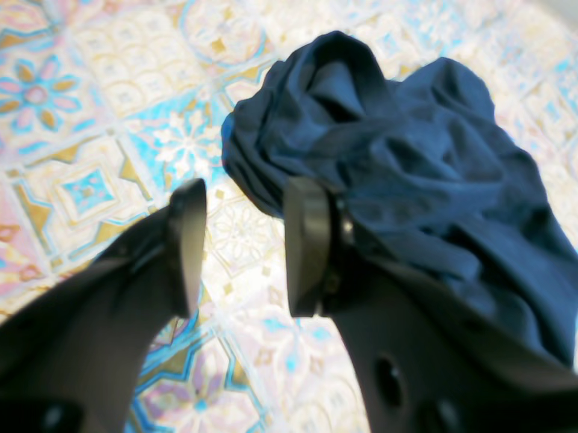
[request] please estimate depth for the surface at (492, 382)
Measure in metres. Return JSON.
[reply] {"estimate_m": 0.052}
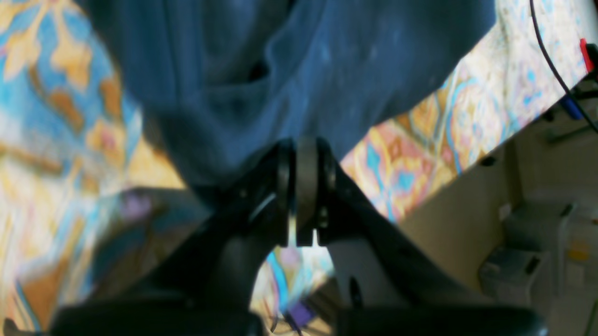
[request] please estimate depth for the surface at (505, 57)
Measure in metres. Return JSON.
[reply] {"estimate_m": 0.224}
